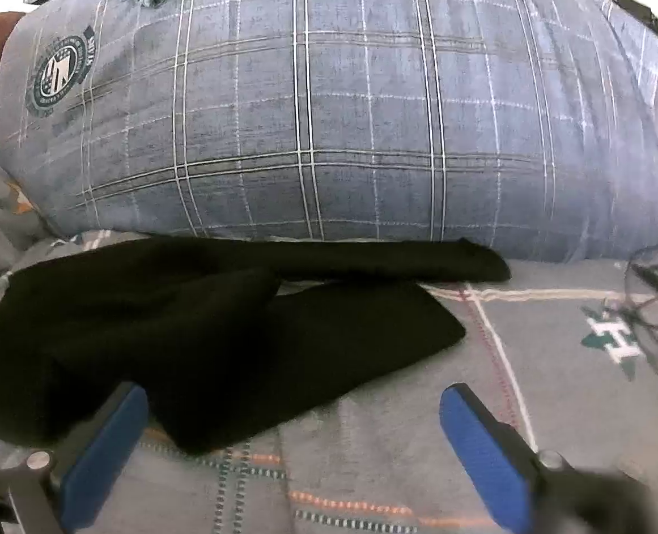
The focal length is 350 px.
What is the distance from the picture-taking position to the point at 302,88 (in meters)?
0.376

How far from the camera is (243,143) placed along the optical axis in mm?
392

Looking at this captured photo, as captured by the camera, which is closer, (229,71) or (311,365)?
(311,365)

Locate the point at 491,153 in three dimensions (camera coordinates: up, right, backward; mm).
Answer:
(140, 202, -381)

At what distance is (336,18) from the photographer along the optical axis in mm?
355

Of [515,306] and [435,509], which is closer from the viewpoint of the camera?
[435,509]

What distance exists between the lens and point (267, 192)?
0.411 m

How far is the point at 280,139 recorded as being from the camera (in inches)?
15.37

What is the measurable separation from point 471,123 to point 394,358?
11.96 inches

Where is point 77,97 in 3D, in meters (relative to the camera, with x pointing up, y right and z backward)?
(0.261, -0.363, -0.373)

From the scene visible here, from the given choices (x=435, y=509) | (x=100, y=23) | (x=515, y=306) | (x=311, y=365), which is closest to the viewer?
(x=435, y=509)

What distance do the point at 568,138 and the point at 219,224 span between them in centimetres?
48.5

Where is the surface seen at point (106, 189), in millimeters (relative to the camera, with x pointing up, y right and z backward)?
(112, -303, -405)

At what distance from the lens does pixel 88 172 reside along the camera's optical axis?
0.398 m

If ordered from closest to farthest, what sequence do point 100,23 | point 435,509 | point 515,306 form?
1. point 435,509
2. point 515,306
3. point 100,23

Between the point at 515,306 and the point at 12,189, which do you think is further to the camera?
the point at 12,189

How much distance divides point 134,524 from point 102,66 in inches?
21.27

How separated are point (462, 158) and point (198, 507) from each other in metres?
0.421

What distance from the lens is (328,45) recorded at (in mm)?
363

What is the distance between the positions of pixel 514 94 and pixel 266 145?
32.4 cm

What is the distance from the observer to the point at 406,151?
0.389 m

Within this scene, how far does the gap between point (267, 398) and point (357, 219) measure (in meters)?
0.270

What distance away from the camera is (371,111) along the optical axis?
0.380 metres
